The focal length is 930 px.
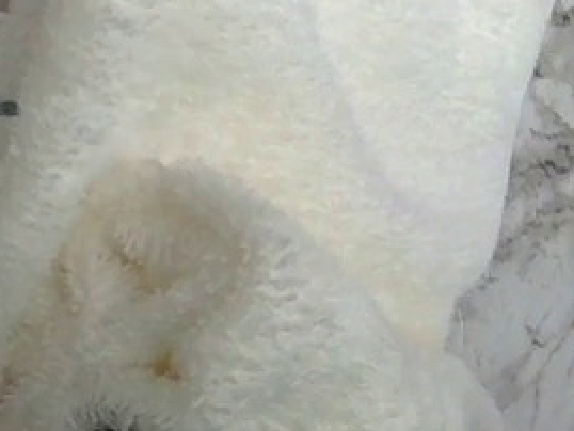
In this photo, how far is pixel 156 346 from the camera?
133 millimetres

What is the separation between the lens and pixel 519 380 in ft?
1.13

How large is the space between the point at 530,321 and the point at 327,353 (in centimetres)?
21.0

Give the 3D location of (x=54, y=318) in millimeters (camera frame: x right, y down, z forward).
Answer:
(-34, 15, 133)

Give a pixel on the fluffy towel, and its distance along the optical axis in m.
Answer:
(308,124), 0.166 m

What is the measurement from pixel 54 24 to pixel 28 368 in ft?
0.16

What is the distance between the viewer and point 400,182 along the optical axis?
0.19m

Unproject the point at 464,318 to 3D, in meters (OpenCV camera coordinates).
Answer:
(0.053, 0.032, 0.290)

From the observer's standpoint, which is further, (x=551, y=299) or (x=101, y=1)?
(x=551, y=299)

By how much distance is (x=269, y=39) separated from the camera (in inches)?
6.11

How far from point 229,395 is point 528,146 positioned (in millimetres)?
183

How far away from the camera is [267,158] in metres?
0.16

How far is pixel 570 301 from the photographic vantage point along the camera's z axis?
0.36 metres

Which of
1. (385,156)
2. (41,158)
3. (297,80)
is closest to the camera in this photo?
(41,158)

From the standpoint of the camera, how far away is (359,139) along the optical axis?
7.07 inches

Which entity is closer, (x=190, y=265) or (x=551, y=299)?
(x=190, y=265)

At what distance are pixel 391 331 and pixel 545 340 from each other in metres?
0.21

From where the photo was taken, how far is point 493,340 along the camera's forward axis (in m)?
0.31
